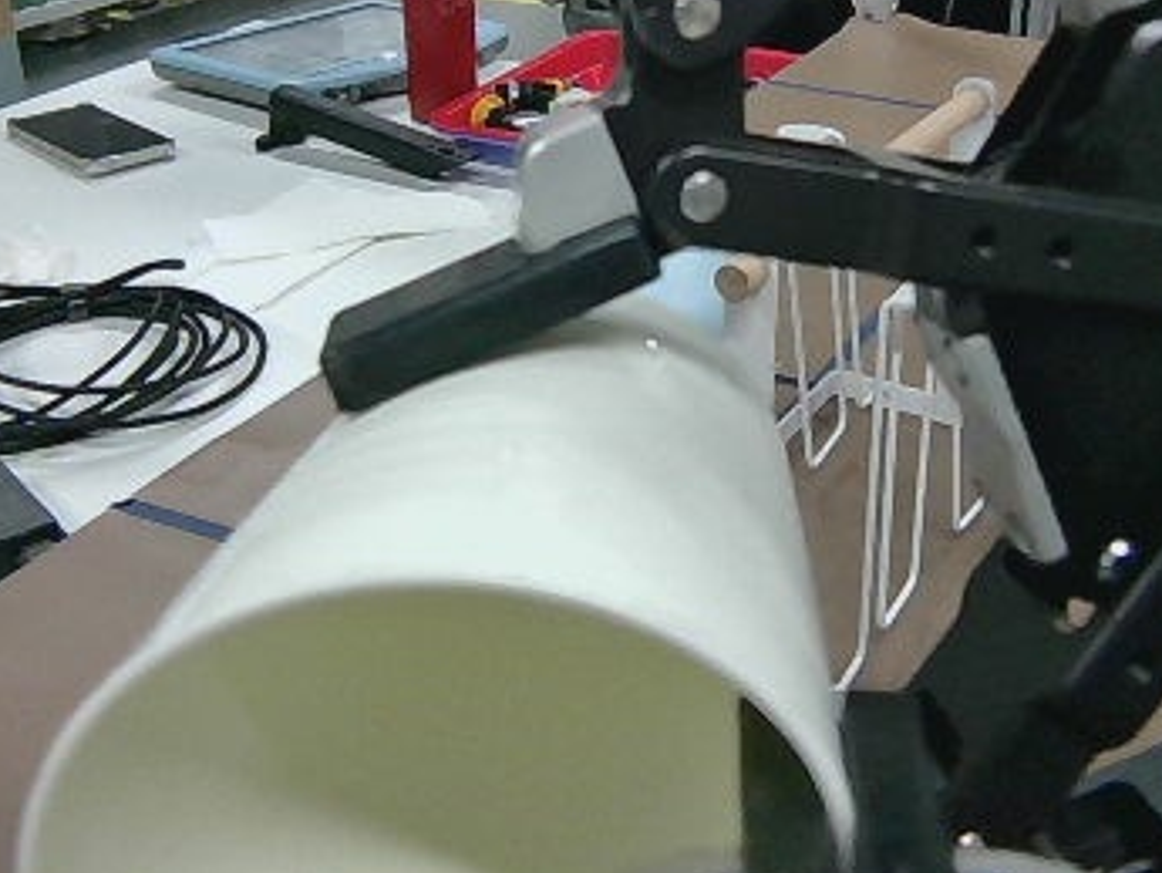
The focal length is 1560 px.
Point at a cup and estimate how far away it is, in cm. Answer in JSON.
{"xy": [456, 682], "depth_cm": 18.2}
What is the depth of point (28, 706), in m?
0.572
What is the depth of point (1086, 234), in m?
0.168
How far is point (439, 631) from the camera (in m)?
0.182
